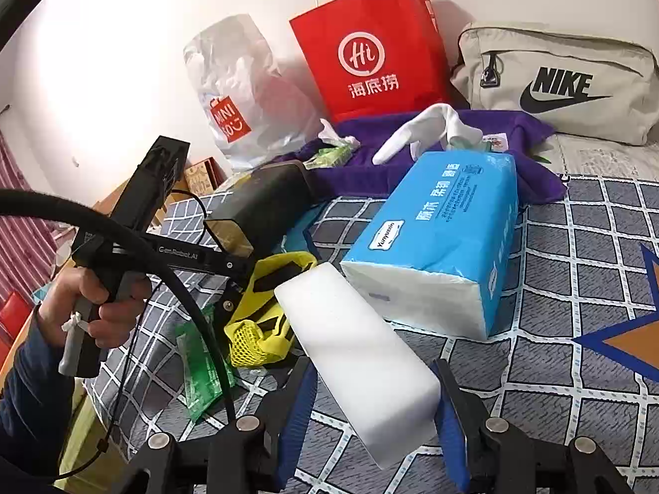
[request] If the robot shifts sideways to the camera's right, does it go away from or toward the beige Nike bag at x=597, y=87?
[reply] toward
[request] Suppose another picture is butted against this photo's left edge. Is the beige Nike bag at x=597, y=87 nearer that shared border than the opposite edge?
[reply] no
[request] If you slide a sheet of paper down over the printed photo from its top edge, which of the blue tissue pack at x=428, y=262 or the white foam block at x=386, y=392 gets hidden first?
[reply] the blue tissue pack
